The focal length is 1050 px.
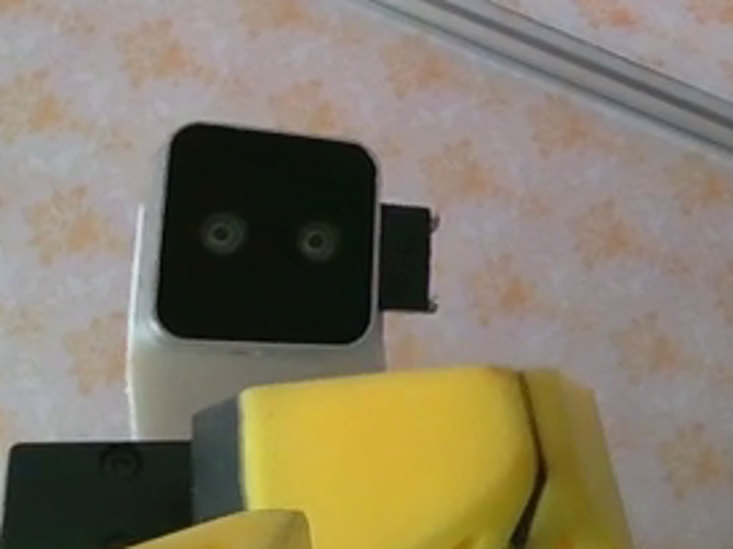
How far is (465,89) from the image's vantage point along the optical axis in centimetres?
82.0

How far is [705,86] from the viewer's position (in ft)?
2.598

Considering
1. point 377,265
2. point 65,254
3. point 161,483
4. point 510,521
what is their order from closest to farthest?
point 510,521, point 161,483, point 377,265, point 65,254

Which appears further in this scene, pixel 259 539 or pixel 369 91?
pixel 369 91

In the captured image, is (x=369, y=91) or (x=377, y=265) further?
(x=369, y=91)

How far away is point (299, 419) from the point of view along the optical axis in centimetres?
13.0

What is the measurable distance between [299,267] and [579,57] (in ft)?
2.105

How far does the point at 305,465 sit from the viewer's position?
0.415 ft

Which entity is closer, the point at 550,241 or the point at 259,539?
the point at 259,539

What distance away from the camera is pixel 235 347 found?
20.6cm

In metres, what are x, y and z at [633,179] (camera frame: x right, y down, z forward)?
(0.213, -0.075, 0.815)

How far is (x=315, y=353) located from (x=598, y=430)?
8.7 centimetres

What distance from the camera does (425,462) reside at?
119 mm

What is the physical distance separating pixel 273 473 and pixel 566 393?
0.117 feet

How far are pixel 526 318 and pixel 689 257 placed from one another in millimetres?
142

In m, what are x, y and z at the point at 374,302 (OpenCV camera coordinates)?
(0.002, 0.005, 0.213)

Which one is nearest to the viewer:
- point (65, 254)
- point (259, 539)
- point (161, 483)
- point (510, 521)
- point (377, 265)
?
point (259, 539)

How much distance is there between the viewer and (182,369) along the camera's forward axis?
0.207m

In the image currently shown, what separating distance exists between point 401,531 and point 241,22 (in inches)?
29.26

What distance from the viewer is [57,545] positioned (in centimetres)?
17.4

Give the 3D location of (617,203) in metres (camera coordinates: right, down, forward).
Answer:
(0.199, -0.055, 0.812)

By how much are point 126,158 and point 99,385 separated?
16.2 cm

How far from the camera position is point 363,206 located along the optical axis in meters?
0.215
